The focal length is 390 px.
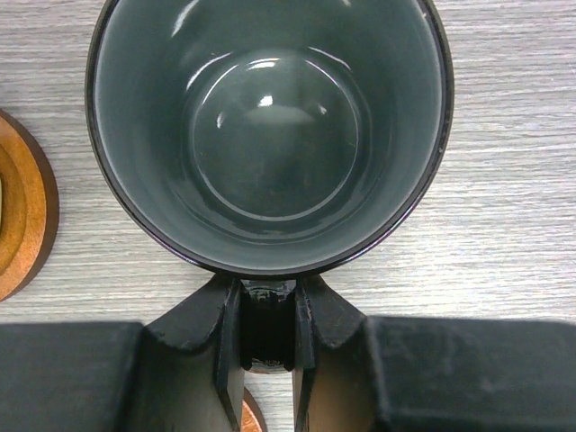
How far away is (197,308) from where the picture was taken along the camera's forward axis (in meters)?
0.09

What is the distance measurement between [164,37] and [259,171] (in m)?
0.07

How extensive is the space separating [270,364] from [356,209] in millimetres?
53

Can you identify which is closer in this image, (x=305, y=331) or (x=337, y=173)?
(x=305, y=331)

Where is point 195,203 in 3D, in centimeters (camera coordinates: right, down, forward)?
(-3.2, -0.4, 13.5)

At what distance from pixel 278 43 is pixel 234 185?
60 millimetres

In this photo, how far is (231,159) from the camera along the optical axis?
16.8cm

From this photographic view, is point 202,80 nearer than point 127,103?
No

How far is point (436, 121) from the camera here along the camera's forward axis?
0.10 meters

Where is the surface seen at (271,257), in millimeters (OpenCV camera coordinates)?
(-5, 12, 108)

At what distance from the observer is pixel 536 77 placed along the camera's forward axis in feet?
0.62

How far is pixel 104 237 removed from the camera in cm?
19.2

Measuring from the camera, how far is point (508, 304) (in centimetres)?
19.6

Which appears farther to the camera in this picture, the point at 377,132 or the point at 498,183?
the point at 498,183

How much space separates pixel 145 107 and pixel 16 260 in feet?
0.40

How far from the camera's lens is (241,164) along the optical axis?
169 mm

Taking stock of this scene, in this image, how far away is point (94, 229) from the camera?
19.1 cm

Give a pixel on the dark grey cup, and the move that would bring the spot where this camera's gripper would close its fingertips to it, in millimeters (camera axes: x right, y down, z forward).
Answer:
[270,135], offset (0, -54, 20)
